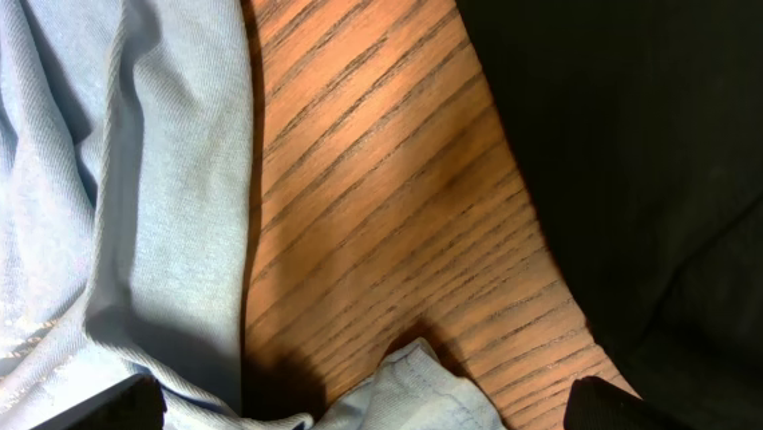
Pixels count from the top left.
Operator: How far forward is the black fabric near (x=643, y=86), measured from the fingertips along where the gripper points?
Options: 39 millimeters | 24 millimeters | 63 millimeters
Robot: 63 millimeters
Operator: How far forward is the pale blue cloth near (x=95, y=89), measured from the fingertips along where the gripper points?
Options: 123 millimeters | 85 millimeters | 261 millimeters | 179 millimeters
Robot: 85 millimeters
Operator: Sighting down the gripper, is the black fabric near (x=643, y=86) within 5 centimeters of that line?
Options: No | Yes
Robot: No
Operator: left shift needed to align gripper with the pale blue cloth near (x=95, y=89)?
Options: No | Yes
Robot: Yes
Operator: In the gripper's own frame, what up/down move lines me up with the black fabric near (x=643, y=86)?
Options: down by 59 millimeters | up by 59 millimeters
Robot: up by 59 millimeters
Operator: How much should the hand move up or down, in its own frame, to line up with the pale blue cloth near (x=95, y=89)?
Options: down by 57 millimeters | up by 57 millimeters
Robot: up by 57 millimeters
